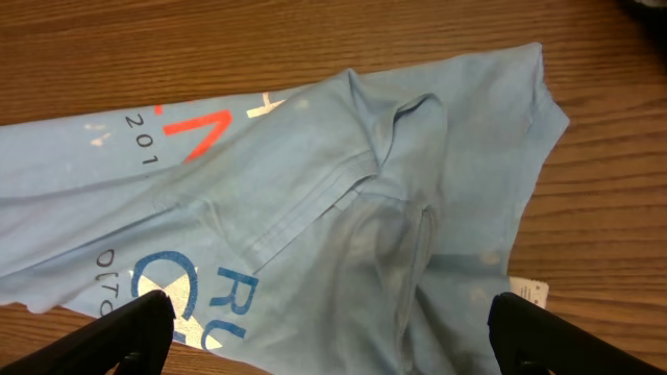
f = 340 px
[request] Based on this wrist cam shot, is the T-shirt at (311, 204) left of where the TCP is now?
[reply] yes
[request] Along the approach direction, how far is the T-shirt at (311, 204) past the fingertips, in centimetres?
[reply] 13.7 centimetres
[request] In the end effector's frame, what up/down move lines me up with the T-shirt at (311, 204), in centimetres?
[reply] down: 3.8 centimetres
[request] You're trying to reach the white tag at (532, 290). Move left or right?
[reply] right
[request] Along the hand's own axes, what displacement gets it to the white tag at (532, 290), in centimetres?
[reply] right: 12.3 centimetres, down: 7.2 centimetres and forward: 8.9 centimetres
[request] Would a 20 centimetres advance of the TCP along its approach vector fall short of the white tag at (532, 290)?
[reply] no
